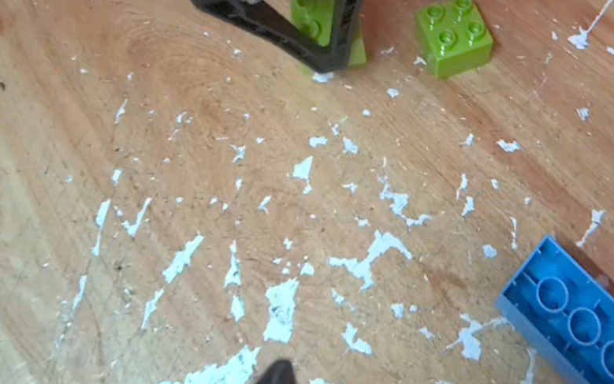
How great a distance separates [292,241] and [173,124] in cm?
7.5

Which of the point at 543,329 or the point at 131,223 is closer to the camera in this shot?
the point at 543,329

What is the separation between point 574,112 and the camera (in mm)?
238

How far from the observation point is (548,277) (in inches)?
8.44

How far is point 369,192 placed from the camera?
24.2cm

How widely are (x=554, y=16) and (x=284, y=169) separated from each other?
0.158 meters

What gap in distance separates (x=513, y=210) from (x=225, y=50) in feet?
0.508

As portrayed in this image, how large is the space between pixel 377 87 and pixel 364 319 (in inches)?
3.86

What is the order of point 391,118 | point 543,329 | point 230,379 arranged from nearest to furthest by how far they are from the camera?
point 543,329
point 230,379
point 391,118

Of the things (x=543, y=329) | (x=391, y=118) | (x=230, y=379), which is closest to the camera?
(x=543, y=329)

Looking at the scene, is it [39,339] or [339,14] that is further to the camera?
[39,339]

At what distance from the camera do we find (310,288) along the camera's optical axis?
0.234 metres

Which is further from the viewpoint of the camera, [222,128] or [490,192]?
[222,128]

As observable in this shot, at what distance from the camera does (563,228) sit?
223 mm

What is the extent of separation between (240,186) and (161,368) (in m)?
0.068

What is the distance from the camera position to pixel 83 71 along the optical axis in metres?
0.279

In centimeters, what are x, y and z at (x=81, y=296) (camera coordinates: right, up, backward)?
(-8.0, -3.4, -24.7)

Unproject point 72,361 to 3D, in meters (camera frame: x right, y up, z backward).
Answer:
(-0.079, -0.054, -0.241)

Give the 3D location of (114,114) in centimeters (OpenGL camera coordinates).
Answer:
(-8.1, 3.5, -26.9)

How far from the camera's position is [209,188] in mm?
253

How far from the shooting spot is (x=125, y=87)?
0.895 ft

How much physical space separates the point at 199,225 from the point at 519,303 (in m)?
0.136

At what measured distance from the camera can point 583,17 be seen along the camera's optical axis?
25.1cm
